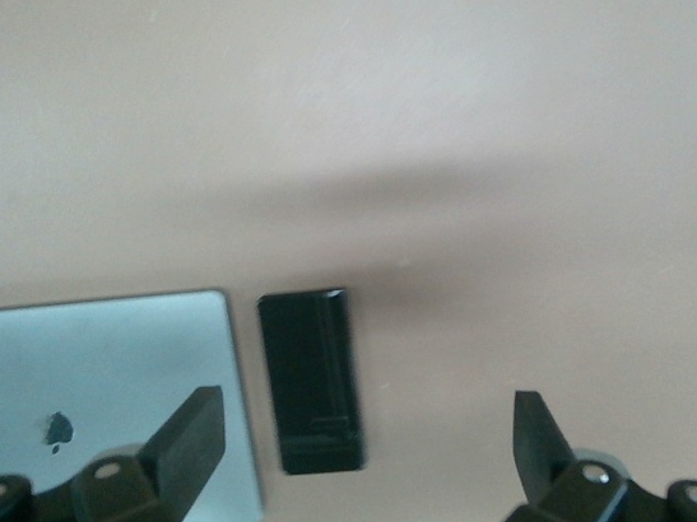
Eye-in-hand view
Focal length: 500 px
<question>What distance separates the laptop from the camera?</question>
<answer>39.4 centimeters</answer>
